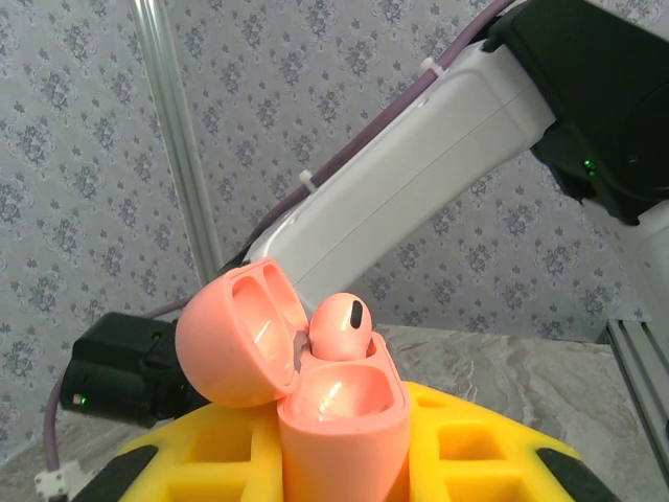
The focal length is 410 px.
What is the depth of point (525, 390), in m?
0.506
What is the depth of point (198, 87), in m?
0.731
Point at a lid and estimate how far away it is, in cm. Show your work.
Position in the image: (254, 344)
Edge pixels: (214, 282), (273, 400)
Apparent size = sqrt((273 - 214)**2 + (400 - 282)**2) = 132 px
True size ~ 2.3 cm
Depth = focal length * true size / apparent size = 410 * 2.3 / 132 = 7.1 cm
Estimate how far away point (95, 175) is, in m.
0.631
